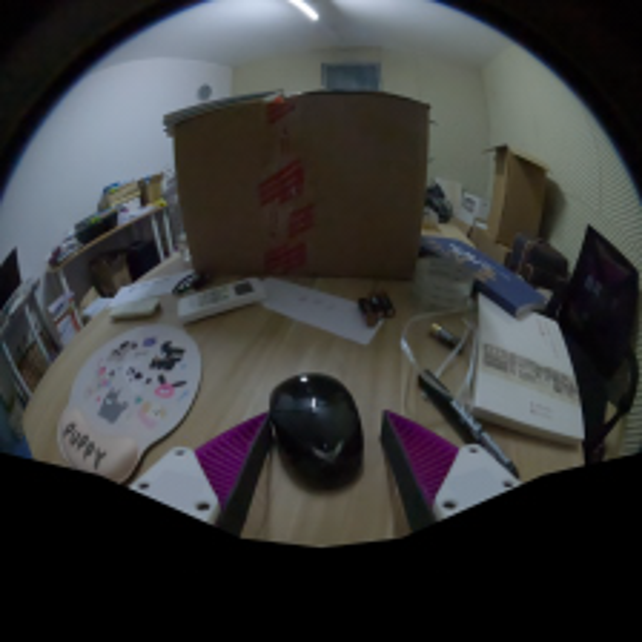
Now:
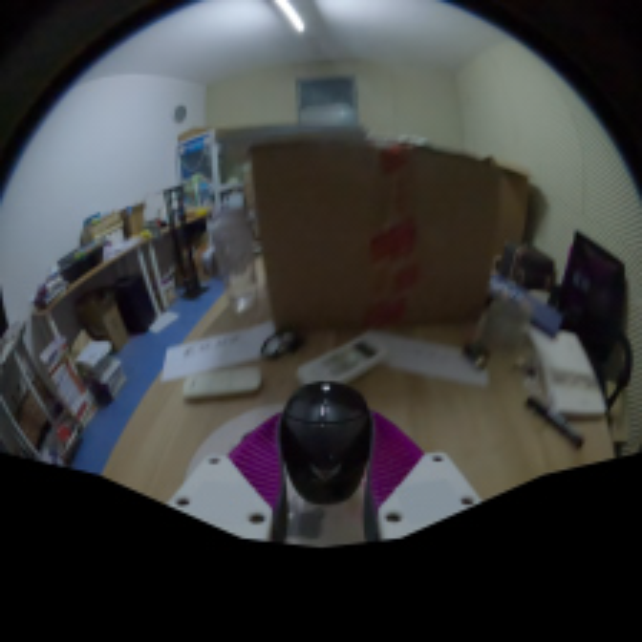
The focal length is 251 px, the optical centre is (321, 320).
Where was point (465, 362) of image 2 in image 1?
[357, 317]
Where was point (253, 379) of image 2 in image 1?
[150, 305]
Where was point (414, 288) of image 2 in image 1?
[311, 232]
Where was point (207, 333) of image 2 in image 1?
[153, 276]
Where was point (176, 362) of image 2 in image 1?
[122, 296]
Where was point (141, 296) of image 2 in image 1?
[151, 260]
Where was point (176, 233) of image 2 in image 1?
hidden
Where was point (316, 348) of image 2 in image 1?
[215, 287]
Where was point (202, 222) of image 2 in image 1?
hidden
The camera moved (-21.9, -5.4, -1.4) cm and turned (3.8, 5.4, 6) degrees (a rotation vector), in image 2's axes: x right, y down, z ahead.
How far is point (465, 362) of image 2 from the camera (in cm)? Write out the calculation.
Same point in image 1: (357, 317)
Lens distortion: too large to triangulate
Depth by eye ≈ 35.2 cm
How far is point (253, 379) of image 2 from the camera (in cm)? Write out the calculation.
Same point in image 1: (150, 305)
Lens distortion: too large to triangulate
Depth by eye ≈ 33.5 cm
